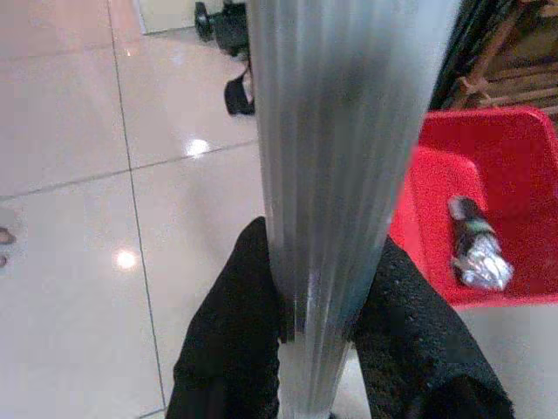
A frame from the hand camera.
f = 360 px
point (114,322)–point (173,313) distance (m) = 0.122
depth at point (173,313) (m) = 0.753
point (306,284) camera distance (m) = 0.063
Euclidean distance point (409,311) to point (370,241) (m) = 0.016
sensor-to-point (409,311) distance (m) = 0.062
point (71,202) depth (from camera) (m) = 0.877
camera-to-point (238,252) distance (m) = 0.078
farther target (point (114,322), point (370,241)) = point (114,322)
